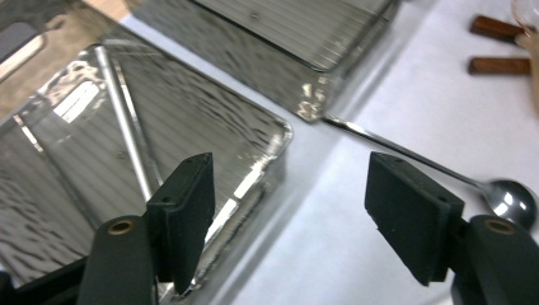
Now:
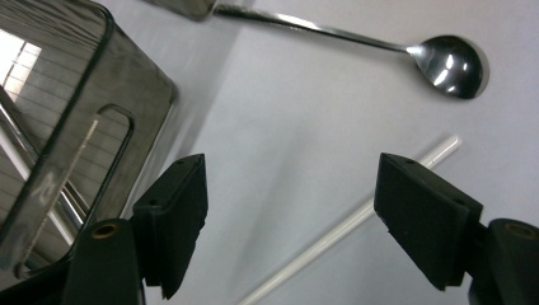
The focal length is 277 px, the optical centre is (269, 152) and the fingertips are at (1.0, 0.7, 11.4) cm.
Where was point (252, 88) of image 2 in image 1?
[345, 185]
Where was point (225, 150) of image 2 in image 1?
[316, 230]
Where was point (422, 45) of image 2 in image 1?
[489, 182]
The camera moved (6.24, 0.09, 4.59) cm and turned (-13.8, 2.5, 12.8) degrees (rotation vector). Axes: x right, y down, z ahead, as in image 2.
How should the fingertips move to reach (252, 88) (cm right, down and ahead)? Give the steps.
In image 1: (345, 185)
Lens distortion: small
Corrected for the turn = (345, 185) rotated by (13.8, -2.5, -12.8) degrees = (331, 102)
Parallax in x = 331 − 252 = 79 px
Pixels from centre = 331 − 269 = 62 px
Depth = (focal length × move right − pixels from centre × move ahead) / parallax = (277 × 6.24 − 62 × 4.59) / 79 = (1728.48 − 284.58) / 79 = 1443.9 / 79 = 18.3 cm
Right of the camera = (x − centre x) × depth / focal length = (252 − 269) × 18.3 / 277 = -1.1 cm
Down from the camera = (y − centre y) × depth / focal length = (88 − 152) × 18.3 / 277 = -4.2 cm
From the fingertips = (right, down, depth) − fingertips = (-1.1, -4.2, 18.3) − (1.0, 0.7, 11.4) = (-2.1, -4.9, 6.9) cm
Is that point where the fingertips would close? no
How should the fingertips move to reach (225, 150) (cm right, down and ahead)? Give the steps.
In image 1: (316, 230)
Lens distortion: small
Corrected for the turn = (316, 230) rotated by (13.8, -2.5, -12.8) degrees = (311, 151)
Parallax in x = 311 − 225 = 86 px
Pixels from centre = 311 − 269 = 42 px
Depth = (focal length × move right − pixels from centre × move ahead) / parallax = (277 × 6.24 − 42 × 4.59) / 86 = (1728.48 − 192.78) / 86 = 1535.7 / 86 = 17.9 cm
Right of the camera = (x − centre x) × depth / focal length = (225 − 269) × 17.9 / 277 = -2.8 cm
Down from the camera = (y − centre y) × depth / focal length = (150 − 152) × 17.9 / 277 = -0.1 cm
From the fingertips = (right, down, depth) − fingertips = (-2.8, -0.1, 17.9) − (1.0, 0.7, 11.4) = (-3.8, -0.8, 6.5) cm
Is that point where the fingertips would close? no
